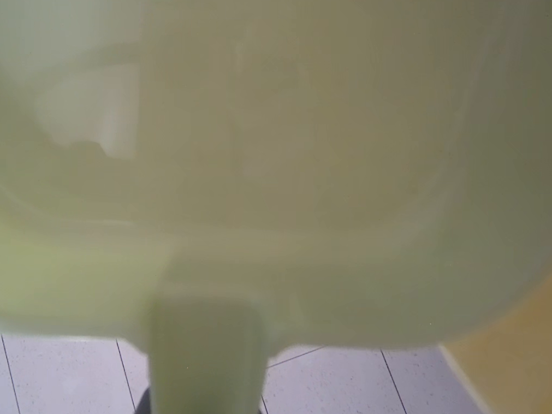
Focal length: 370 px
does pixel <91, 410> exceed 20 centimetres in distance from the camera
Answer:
Yes
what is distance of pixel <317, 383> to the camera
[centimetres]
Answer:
39.7 centimetres
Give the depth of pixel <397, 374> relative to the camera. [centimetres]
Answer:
41.3 centimetres
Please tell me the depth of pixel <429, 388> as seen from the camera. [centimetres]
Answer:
41.6 centimetres
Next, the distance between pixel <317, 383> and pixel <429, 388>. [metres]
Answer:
0.111 metres
